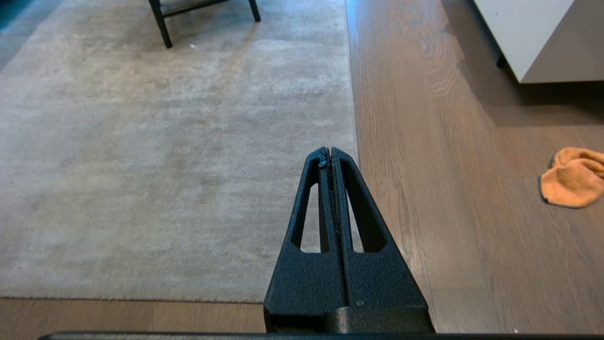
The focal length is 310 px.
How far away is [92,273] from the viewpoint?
2.511 ft

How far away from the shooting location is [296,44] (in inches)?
48.25

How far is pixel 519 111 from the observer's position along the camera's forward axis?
958mm

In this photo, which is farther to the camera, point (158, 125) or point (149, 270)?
point (158, 125)

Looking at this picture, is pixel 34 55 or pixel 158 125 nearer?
pixel 158 125

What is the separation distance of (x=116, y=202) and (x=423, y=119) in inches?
37.90

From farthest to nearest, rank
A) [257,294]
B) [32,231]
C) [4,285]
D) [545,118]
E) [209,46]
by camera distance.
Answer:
[209,46] > [545,118] > [32,231] > [4,285] > [257,294]

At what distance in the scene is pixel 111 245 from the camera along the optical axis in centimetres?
80.1

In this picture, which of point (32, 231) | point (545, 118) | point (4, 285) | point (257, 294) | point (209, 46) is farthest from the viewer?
point (209, 46)

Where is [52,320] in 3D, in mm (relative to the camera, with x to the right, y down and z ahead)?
(-598, 348, 723)

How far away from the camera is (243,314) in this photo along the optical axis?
693 mm

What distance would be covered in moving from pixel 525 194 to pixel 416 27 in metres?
0.811

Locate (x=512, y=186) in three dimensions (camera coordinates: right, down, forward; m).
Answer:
(0.568, 0.030, 0.813)

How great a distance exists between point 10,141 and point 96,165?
368mm

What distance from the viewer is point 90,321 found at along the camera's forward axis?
0.719 m

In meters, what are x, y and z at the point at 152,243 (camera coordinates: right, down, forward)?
(-0.393, 0.179, 0.798)

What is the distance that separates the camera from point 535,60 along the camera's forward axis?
2.662 feet

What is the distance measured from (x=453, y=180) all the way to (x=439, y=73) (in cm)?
45.2

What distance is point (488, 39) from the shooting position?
1178 millimetres

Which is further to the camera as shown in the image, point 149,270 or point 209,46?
point 209,46

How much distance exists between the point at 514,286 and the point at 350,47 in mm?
959

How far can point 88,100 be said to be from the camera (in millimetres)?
1124

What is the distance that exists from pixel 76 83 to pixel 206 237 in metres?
0.914
